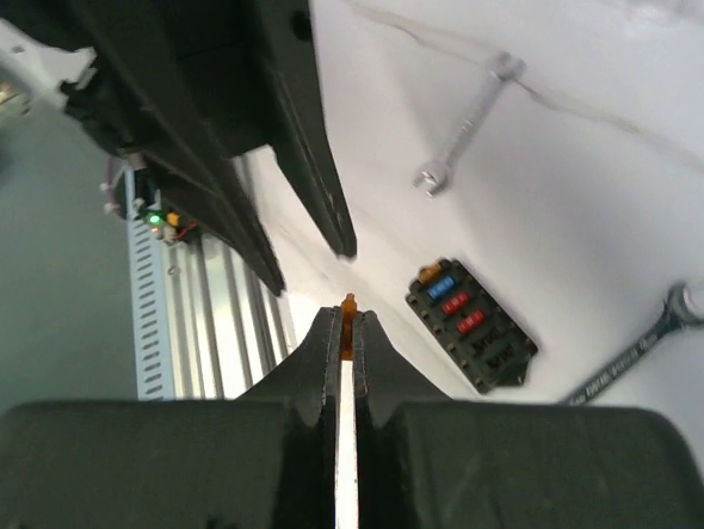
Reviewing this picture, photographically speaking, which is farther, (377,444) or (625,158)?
(625,158)

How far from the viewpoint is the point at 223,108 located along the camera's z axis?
155mm

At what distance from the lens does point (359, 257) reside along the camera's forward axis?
0.41 meters

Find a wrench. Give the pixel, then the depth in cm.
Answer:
(637, 348), 30.6 cm

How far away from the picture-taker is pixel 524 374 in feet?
1.07

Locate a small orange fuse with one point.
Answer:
(349, 302)

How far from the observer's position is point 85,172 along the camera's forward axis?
1.956 feet

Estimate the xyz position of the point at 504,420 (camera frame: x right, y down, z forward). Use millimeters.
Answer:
(11, 11, 33)

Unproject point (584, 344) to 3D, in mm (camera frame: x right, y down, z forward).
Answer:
(161, 55, 321)

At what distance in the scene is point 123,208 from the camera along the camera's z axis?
0.54m

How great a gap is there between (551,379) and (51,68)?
0.42 m

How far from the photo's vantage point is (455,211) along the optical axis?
0.39m

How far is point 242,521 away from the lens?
0.100 feet

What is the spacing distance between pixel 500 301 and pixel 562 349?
0.06 meters

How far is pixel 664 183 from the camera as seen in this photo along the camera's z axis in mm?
341

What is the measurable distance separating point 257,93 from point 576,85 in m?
0.34

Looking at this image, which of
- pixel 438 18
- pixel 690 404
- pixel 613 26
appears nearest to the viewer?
pixel 690 404

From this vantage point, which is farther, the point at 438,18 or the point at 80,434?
the point at 438,18

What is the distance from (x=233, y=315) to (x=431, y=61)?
31.4cm
